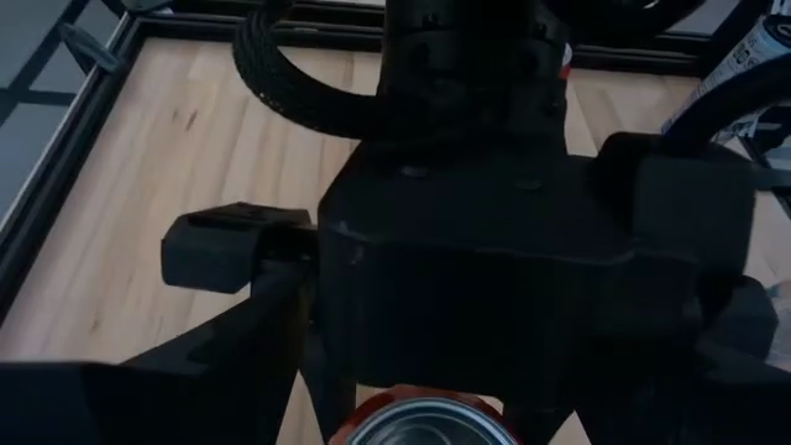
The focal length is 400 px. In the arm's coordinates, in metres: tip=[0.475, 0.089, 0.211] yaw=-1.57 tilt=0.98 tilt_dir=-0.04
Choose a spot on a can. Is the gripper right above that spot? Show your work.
Can: pixel (764, 43)
Where the gripper would land: (394, 433)
Offset right in the image ≈ 0.294 m
Offset up in the image ≈ 0.264 m
Image right, in the arm's axes = (cos(yaw), sin(yaw)) = (cos(-1.57), sin(-1.57)) = (0.001, -1.000)
Image up, in the arm's axes = (-sin(yaw), cos(yaw)) = (1.000, 0.001)
Move = offset right × image right + offset up × image up = 0.294 × (0.001, -1.000) + 0.264 × (1.000, 0.001) = (0.264, -0.294) m
New position = tip + move = (0.475, 0.089) + (0.264, -0.294) = (0.739, -0.205) m
Length of the move = √(0.264² + (-0.294)²) = 0.395 m
Lined up (within 0.02 m)? 0.395 ≥ 0.02, so no
